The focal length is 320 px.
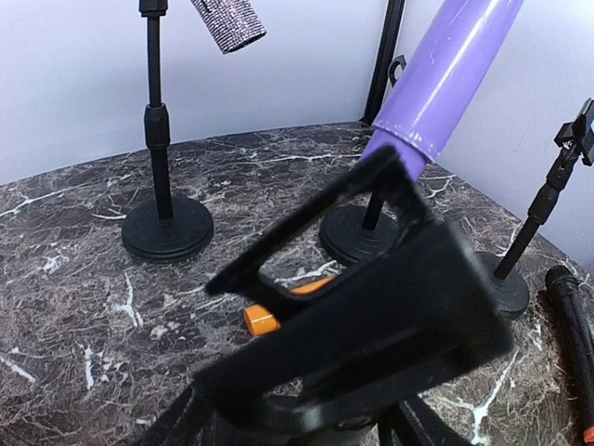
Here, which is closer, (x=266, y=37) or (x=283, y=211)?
(x=283, y=211)

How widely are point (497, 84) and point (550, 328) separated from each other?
495mm

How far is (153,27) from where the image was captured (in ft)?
0.702

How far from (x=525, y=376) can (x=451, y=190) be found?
1.244 feet

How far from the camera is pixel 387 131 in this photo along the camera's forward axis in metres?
0.120

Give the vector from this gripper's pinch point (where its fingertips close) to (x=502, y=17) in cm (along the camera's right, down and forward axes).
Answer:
(9.0, -14.4, 0.3)

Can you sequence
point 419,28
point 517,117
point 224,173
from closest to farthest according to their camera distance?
point 224,173
point 517,117
point 419,28

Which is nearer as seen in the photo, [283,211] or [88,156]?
[283,211]

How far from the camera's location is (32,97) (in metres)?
0.371

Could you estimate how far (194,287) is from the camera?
0.967 ft

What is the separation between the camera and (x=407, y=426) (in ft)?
0.201

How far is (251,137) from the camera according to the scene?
60.5 cm

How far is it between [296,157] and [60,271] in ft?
1.344

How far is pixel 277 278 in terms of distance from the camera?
1.051ft

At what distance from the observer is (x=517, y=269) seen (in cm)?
37.7

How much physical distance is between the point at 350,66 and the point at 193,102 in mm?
394

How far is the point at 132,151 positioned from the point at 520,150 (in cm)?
76.7

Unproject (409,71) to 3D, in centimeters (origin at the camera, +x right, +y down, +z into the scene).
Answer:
(5.0, -6.4, 11.7)

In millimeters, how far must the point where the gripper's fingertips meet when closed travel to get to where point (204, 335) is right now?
183

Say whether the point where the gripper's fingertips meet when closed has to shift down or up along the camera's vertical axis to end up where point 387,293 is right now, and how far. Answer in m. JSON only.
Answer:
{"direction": "up", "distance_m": 0.043}

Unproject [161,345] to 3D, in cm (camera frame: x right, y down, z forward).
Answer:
(-10.7, 10.1, 23.9)

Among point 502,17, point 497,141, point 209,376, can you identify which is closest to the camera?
point 209,376

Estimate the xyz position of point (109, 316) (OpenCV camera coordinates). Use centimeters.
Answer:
(-16.4, 8.3, 25.0)

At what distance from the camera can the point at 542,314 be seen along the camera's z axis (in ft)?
1.013

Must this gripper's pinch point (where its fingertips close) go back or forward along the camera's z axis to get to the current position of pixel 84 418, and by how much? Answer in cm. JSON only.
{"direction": "forward", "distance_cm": 8.0}

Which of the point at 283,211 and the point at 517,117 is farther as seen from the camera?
the point at 517,117

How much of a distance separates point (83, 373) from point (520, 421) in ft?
1.254
